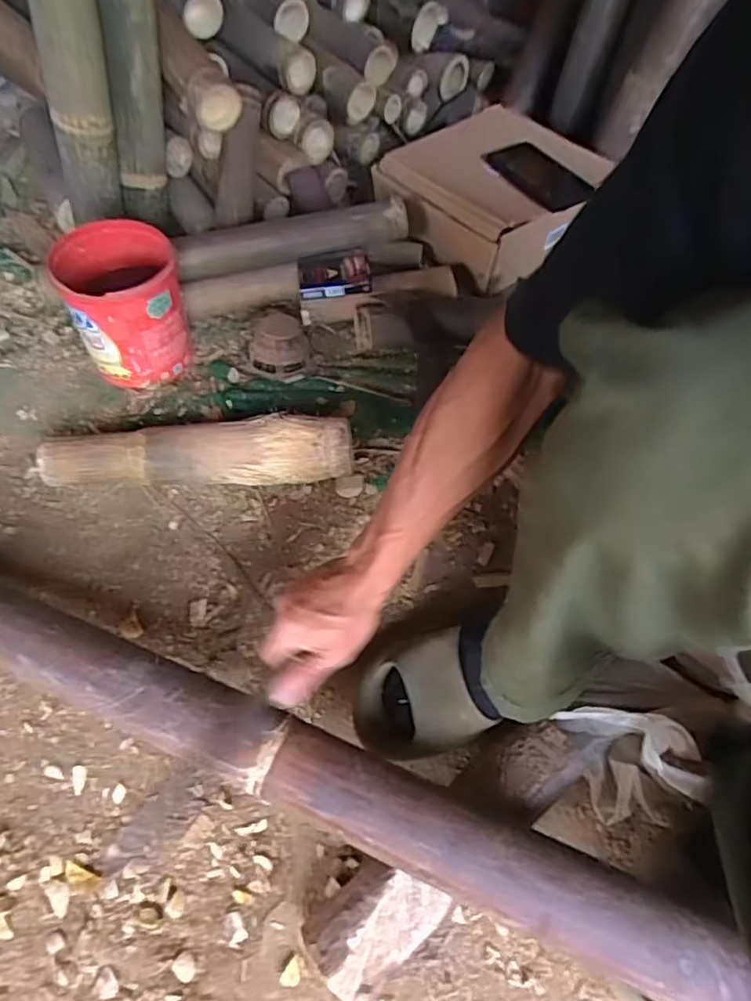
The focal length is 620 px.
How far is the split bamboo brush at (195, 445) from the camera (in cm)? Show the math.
Opposite edges: (34, 462), (351, 445)
Physical span across the view ≈ 37.6 cm
Span in pixels = sqrt((351 - 34)^2 + (462 - 445)^2) = 317 px
Depth = focal length * physical span / span in pixels = 620 * 37.6 / 317 = 73.5 cm
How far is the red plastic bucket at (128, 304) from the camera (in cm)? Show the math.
Opposite edges: (91, 221), (170, 381)
Physical span across the view ≈ 22.7 cm
Span in pixels = sqrt((170 - 91)^2 + (381 - 221)^2) = 178 px
Depth = focal length * physical span / span in pixels = 620 * 22.7 / 178 = 79.1 cm
